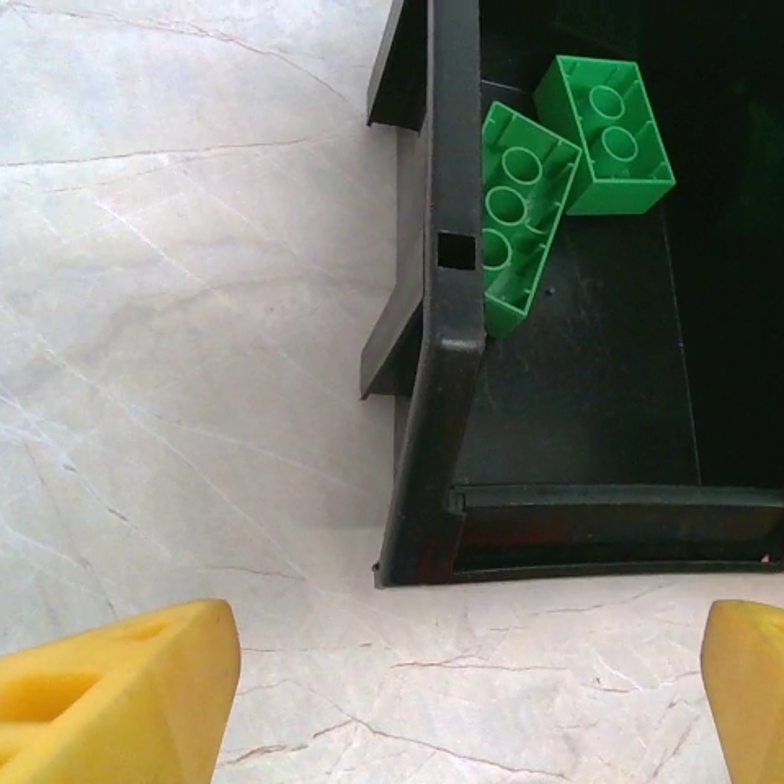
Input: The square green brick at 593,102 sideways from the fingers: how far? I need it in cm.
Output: right 4.2 centimetres
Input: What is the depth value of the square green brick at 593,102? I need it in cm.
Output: about 21.2 centimetres
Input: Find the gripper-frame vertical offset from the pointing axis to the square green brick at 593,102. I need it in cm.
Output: up 6.7 centimetres
